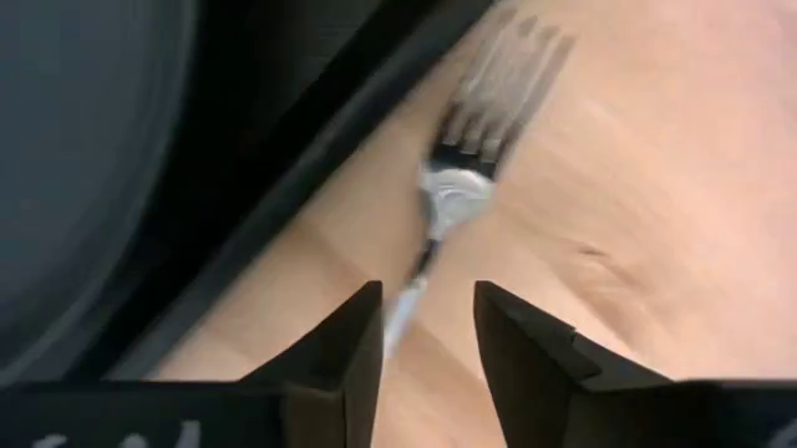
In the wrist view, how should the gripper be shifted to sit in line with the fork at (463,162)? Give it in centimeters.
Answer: 0.8 to the right, 3.4 up
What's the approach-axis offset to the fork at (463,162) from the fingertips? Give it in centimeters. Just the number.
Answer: 1.1
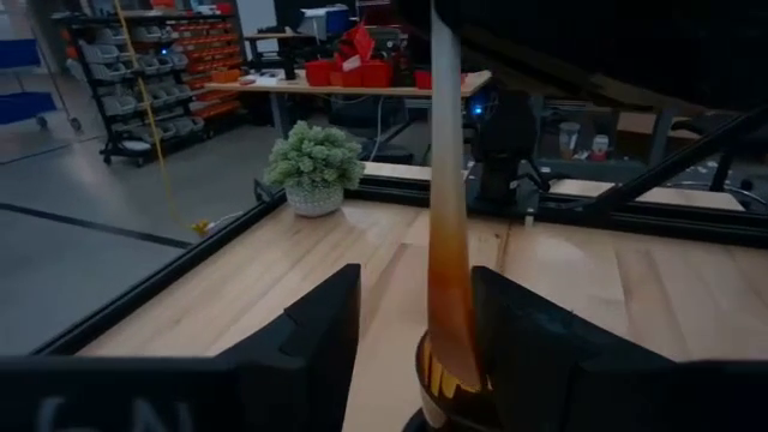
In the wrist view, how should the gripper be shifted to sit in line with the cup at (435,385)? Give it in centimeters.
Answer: 1.8 to the right, 11.4 down
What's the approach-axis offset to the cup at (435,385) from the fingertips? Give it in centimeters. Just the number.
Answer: 8.4
